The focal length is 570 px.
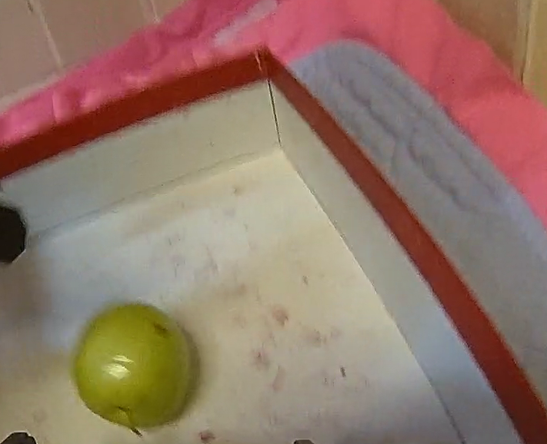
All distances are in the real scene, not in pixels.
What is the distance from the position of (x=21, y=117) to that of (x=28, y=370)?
20.2cm

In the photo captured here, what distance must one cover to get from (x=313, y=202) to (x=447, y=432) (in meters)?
0.15

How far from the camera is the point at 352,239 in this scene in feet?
0.96

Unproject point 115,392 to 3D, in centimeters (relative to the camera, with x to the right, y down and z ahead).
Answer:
(-6.2, 6.7, 21.4)

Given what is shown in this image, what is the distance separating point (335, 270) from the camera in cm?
29.1

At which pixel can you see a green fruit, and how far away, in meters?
(133, 366), 0.217 meters

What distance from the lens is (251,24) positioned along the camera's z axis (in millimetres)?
404

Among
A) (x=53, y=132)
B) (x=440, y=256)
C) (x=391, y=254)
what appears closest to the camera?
(x=440, y=256)

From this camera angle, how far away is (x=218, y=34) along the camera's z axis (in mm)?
411

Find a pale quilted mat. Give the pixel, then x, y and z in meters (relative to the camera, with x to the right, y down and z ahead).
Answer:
[470, 166], at (0.106, -0.032, 0.298)

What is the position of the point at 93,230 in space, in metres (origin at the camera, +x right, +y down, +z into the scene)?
(-0.107, 0.004, 0.332)

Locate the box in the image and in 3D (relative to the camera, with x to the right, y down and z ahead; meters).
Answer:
(431, 258), at (0.063, 0.013, 0.224)

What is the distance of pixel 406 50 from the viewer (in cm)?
33.3

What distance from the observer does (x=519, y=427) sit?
179mm

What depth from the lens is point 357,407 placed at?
0.766 feet

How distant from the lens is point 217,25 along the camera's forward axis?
415 millimetres

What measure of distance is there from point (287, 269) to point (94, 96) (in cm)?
19.3

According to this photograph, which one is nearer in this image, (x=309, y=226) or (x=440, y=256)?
(x=440, y=256)

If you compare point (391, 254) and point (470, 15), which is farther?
point (470, 15)

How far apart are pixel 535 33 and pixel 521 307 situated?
14.9 cm
